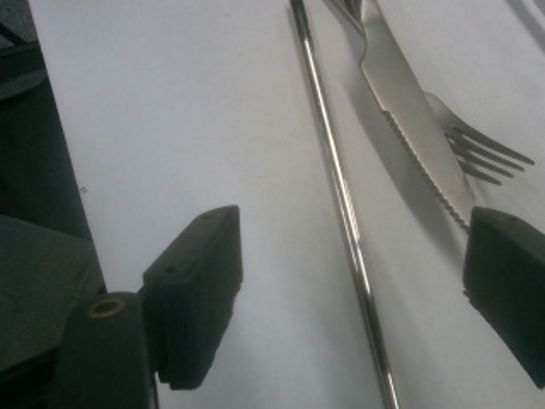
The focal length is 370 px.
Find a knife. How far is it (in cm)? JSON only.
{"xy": [387, 70], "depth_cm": 15.6}
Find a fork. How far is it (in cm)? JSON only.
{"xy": [481, 152], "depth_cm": 16.2}
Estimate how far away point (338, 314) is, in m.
0.14
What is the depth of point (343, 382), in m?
0.13
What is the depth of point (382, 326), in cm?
14.0
